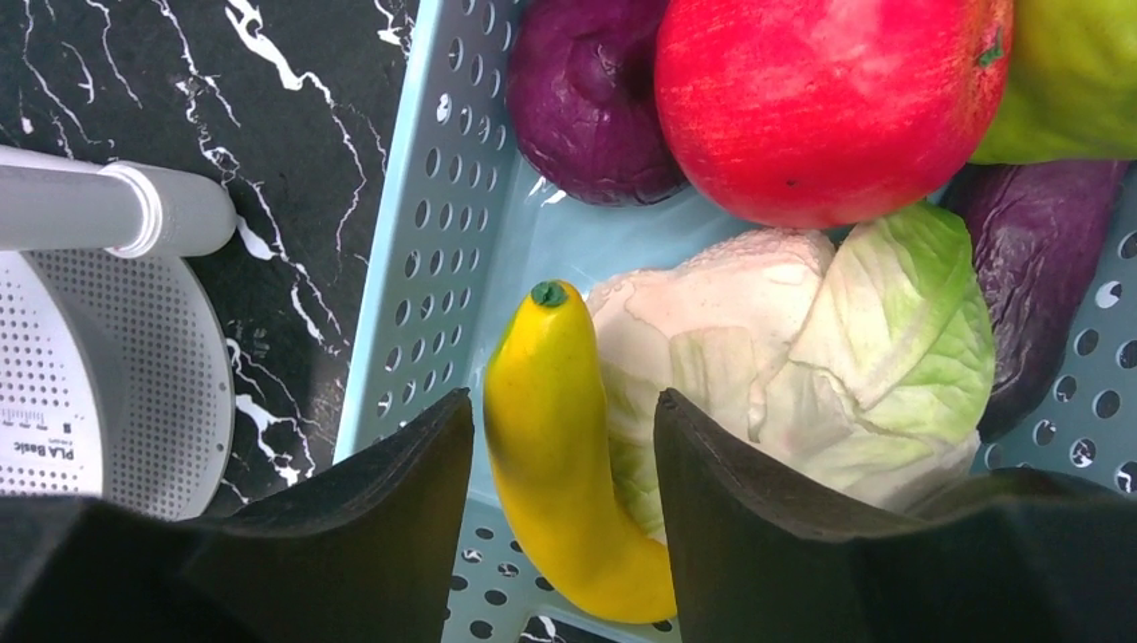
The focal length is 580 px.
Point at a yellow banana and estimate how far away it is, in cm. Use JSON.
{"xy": [605, 565], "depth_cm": 16.9}
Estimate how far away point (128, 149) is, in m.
0.26
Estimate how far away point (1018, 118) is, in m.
0.14
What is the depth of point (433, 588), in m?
0.11
